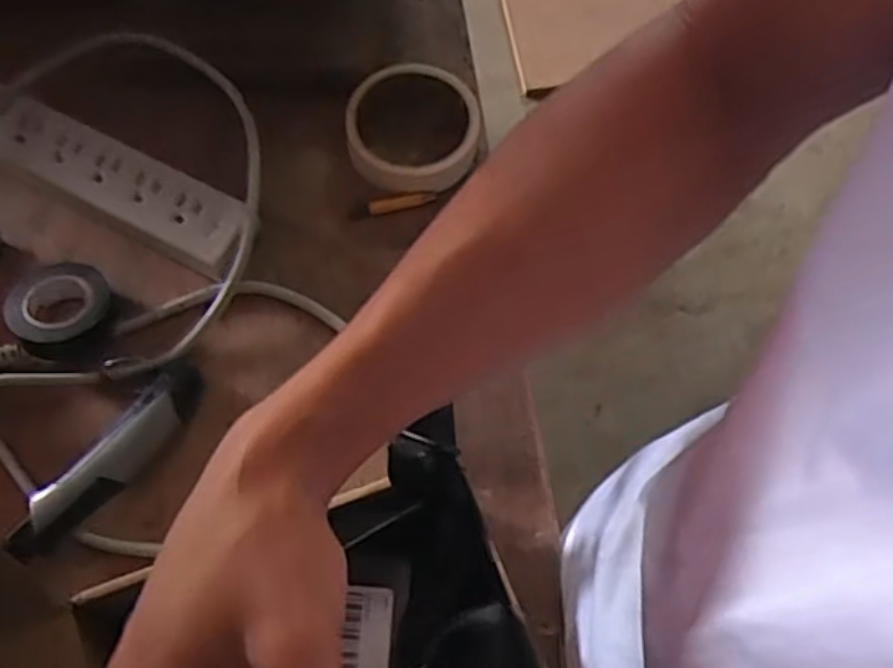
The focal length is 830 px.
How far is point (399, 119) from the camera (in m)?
0.536
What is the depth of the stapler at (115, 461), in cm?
48.5
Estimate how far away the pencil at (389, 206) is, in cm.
54.8
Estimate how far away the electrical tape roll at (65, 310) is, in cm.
51.8
